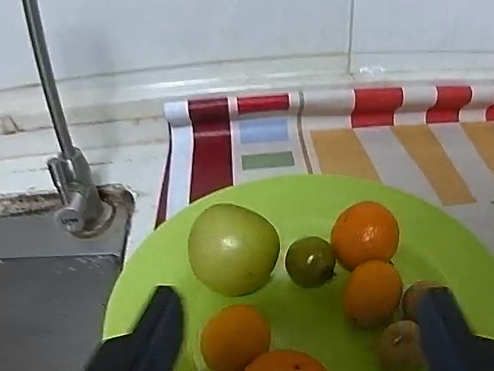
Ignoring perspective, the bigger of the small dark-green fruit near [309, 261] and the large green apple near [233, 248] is the large green apple.
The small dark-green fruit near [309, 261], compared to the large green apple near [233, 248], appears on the right side in the image.
